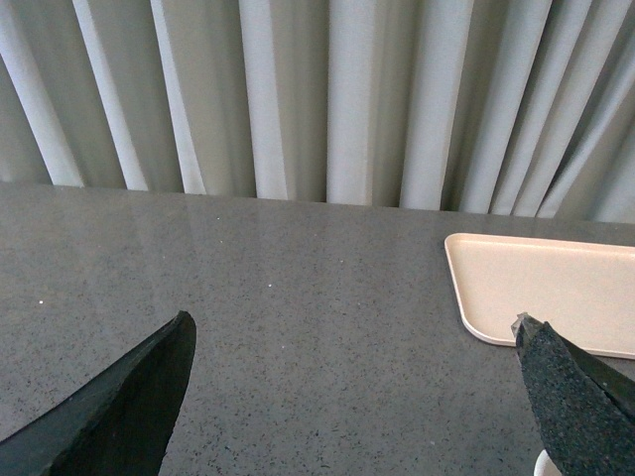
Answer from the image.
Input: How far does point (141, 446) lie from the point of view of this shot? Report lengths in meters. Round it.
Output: 0.08 meters
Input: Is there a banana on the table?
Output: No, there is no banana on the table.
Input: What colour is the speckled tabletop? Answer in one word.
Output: Grey
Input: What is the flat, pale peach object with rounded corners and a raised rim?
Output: It is a shallow tray.
